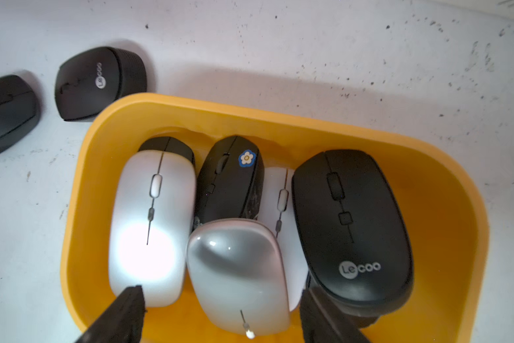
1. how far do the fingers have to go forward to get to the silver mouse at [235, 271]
Around 31 millimeters
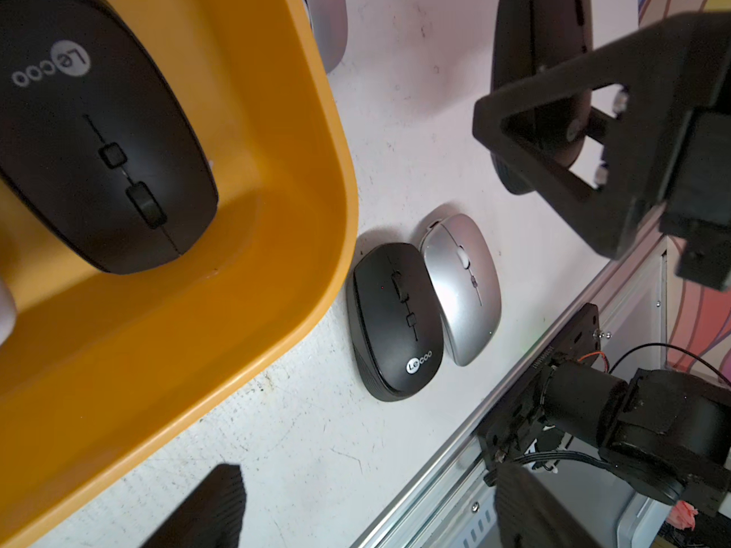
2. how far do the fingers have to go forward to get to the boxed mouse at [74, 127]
Around 61 millimeters
